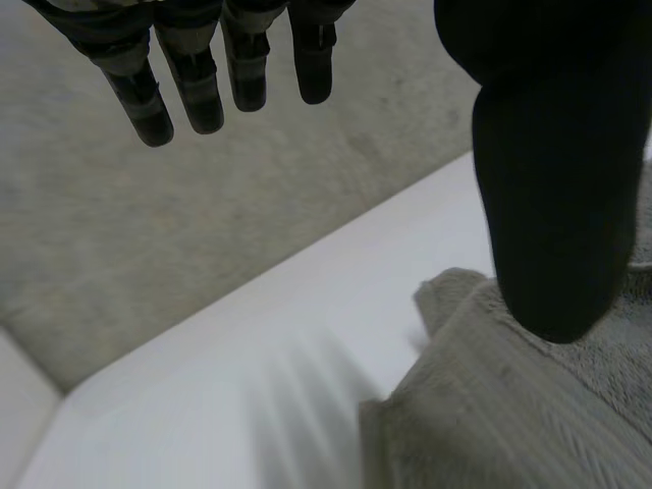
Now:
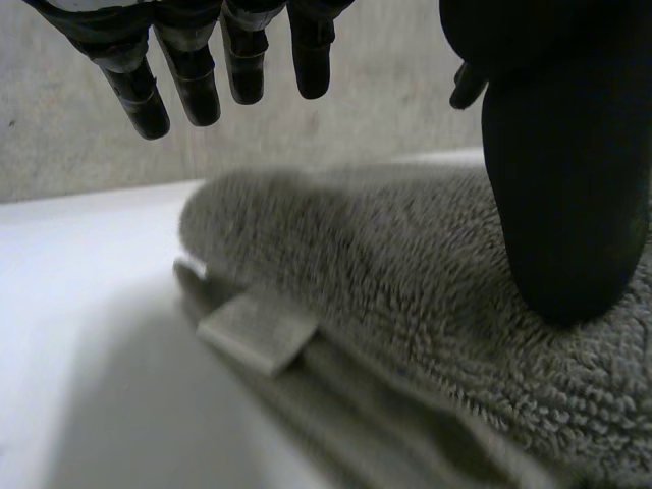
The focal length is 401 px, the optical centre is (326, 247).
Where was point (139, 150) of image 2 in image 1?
[325, 201]
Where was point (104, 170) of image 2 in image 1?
[307, 227]
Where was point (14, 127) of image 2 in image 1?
[241, 221]
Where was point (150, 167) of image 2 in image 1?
[338, 210]
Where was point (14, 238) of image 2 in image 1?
[300, 307]
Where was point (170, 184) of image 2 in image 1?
[359, 218]
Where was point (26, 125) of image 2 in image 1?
[247, 216]
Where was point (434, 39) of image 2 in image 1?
out of view
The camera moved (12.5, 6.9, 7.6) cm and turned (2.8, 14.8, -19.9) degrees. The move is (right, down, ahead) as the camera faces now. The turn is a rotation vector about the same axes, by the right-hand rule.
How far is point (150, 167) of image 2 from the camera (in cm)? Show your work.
Match in image 1: (338, 210)
Lens distortion: small
Corrected for the turn = (338, 210) rotated by (-2.8, -14.8, 19.9) degrees = (244, 217)
Parallax in x = 244 − 150 = 94 px
Pixels from centre = 244 − 326 = -82 px
Depth = (focal length × move right − pixels from centre × move ahead) ÷ parallax = (401 × 12.5 − (-82) × 7.6) ÷ 94 = (5012.5 − (-623.2)) ÷ 94 = 5635.7 ÷ 94 = 60.0 cm
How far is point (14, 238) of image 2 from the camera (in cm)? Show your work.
Match in image 1: (300, 307)
Lens distortion: small
Corrected for the turn = (300, 307) rotated by (-2.8, -14.8, 19.9) degrees = (169, 299)
Parallax in x = 169 − 14 = 155 px
Pixels from centre = 169 − 326 = -157 px
Depth = (focal length × move right − pixels from centre × move ahead) ÷ parallax = (401 × 12.5 − (-157) × 7.6) ÷ 155 = (5012.5 − (-1193.2)) ÷ 155 = 6205.7 ÷ 155 = 40.0 cm
